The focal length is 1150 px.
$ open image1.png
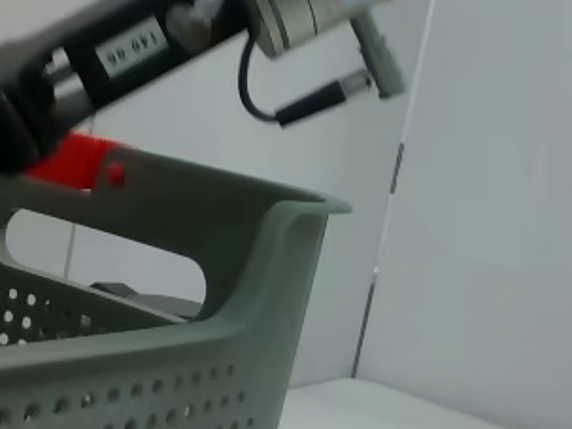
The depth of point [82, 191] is 48.4 cm.
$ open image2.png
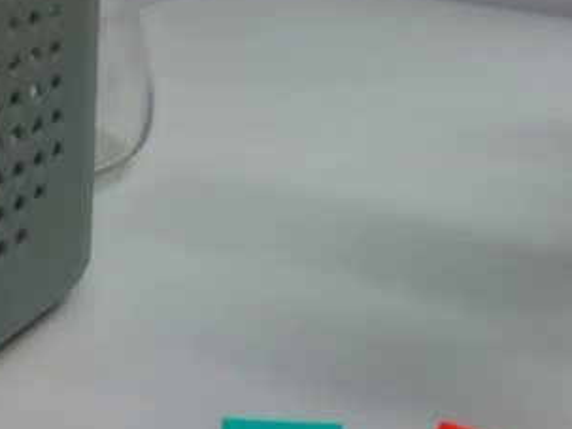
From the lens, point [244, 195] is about 48.0 cm away.
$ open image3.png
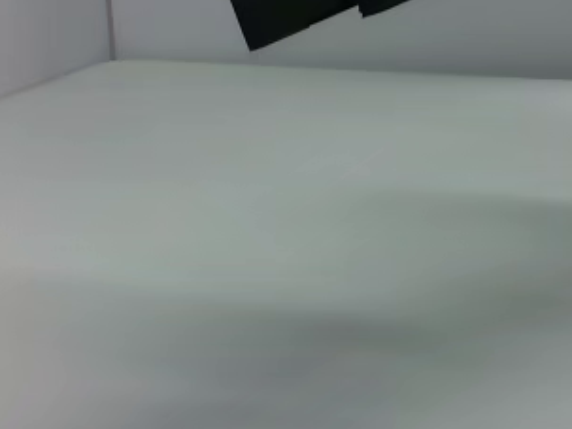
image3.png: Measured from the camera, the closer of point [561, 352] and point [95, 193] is point [561, 352].
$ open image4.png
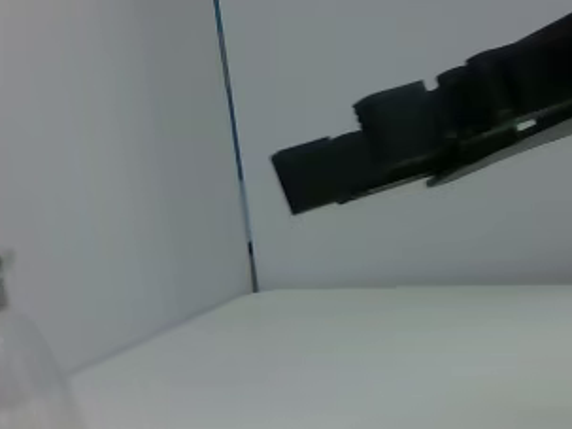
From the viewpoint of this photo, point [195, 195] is 84.8 cm away.
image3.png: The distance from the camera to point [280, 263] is 46.3 cm.
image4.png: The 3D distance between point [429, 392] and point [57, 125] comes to 29.4 cm.
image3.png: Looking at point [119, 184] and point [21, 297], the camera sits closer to point [21, 297].
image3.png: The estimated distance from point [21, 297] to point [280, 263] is 10.3 cm.
